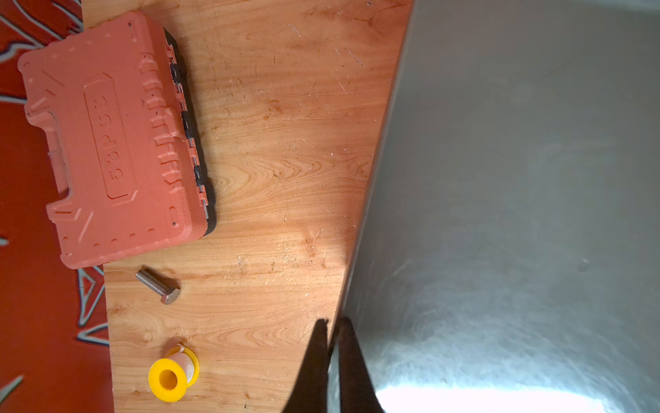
how much further does the gripper need to advance to be level with the orange case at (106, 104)
In cm, please. Leave out the unit.

23.1

Gripper needs to face the orange case. What's the shift across and up/down in cm?

left by 27.0 and up by 6.0

What is the separation between the fingertips and the bolt in cm? Leave out the unit.

32.7

